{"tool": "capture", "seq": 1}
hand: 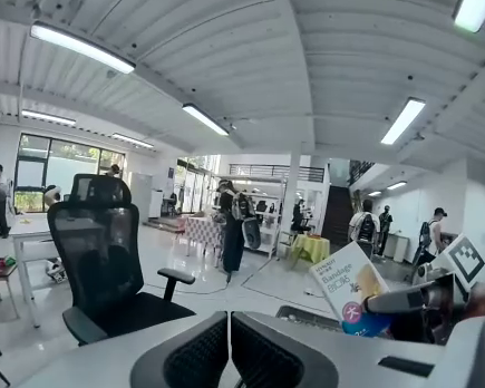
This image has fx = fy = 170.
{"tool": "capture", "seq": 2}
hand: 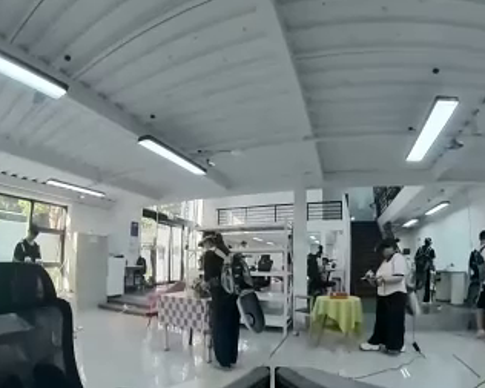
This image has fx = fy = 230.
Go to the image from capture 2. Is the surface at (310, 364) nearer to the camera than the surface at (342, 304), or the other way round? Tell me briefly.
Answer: That's the surface at (310, 364).
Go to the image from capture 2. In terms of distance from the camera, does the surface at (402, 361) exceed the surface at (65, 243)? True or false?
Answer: False
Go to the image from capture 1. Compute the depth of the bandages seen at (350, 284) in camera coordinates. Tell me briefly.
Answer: It's 0.19 meters away.
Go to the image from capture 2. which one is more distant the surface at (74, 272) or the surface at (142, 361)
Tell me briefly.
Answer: The surface at (74, 272), it's more distant.
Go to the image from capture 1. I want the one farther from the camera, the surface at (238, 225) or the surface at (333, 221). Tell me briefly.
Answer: It would be the surface at (333, 221).
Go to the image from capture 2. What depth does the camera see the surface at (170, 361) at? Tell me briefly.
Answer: It's roughly 2.22 meters from the lens.
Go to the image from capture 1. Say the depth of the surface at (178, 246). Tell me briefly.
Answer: Somewhere near 3.52 meters.
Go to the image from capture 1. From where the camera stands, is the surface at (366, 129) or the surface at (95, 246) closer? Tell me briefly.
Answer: Looks like the surface at (95, 246).
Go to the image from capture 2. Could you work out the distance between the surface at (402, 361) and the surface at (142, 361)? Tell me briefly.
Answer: Close to 3.12 meters.
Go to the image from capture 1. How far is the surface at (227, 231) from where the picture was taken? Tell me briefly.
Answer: Looks like 2.44 meters.
